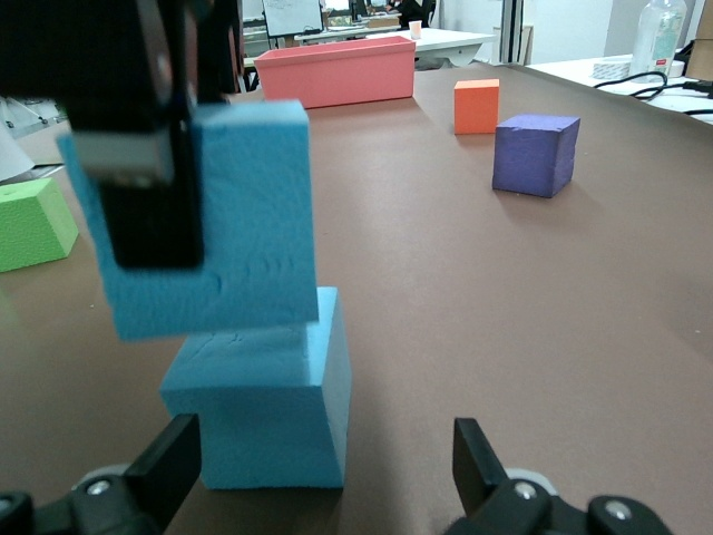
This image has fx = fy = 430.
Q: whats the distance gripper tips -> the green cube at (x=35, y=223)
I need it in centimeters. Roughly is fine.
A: 36 cm
